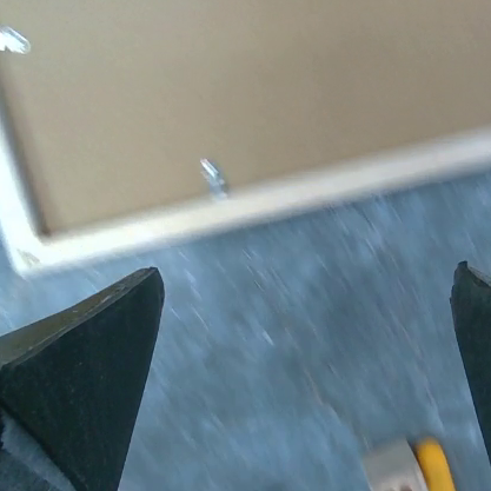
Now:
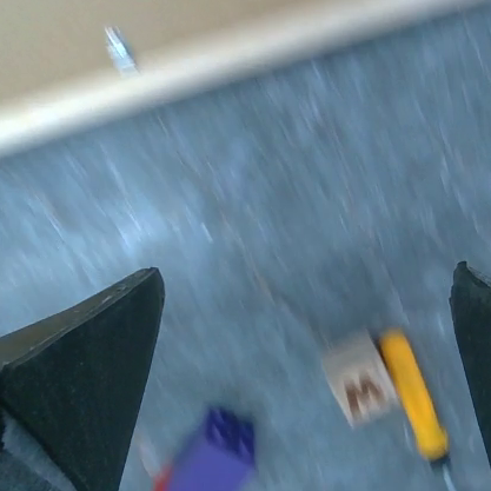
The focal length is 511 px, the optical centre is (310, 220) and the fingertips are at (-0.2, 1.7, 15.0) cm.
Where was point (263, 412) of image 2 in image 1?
out of view
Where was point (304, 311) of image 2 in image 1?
[349, 415]
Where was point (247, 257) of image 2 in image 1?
[303, 362]
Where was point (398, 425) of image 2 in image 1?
out of view
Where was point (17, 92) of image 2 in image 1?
[119, 212]
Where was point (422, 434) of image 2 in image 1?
out of view
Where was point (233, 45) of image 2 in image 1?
[315, 180]
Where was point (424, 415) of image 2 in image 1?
out of view
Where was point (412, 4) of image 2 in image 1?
[475, 155]
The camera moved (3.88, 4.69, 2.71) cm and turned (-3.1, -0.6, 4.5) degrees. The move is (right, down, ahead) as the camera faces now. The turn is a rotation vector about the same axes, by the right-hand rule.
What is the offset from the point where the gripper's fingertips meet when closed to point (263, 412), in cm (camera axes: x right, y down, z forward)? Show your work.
Match in image 1: out of view, so can't triangulate
Estimated depth ≈ 29.0 cm
Right of the camera = (x − centre x) × depth / focal length = (263 − 310) × 29.0 / 511 = -2.7 cm
Down from the camera = (y − centre y) × depth / focal length = (412 − 220) × 29.0 / 511 = 10.9 cm
From the fingertips = (right, down, depth) − fingertips = (-2.7, 10.9, 29.0) − (-0.2, 1.7, 15.0) = (-2.5, 9.2, 14.0) cm
Would closing now pinch that exact spot? no
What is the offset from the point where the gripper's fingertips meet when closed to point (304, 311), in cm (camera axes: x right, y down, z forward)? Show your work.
Match in image 1: (349, 415)
Lens distortion: small
With the camera's turn undone = (349, 415) rotated by (3.1, 0.6, -4.5) degrees = (367, 380)
Shift in y = 380 − 311 = 69 px
Pixels from centre = 380 − 220 = 160 px
Depth = (focal length × move down − pixels from centre × move ahead) / shift = (511 × 4.69 − 160 × 2.71) / 69 = (2396.59 − 433.6) / 69 = 1962.99 / 69 = 28.4 cm
Right of the camera = (x − centre x) × depth / focal length = (304 − 310) × 28.4 / 511 = -0.3 cm
Down from the camera = (y − centre y) × depth / focal length = (311 − 220) × 28.4 / 511 = 5.1 cm
From the fingertips = (right, down, depth) − fingertips = (-0.3, 5.1, 28.4) − (-0.2, 1.7, 15.0) = (-0.1, 3.4, 13.4) cm
Would closing now pinch that exact spot? no
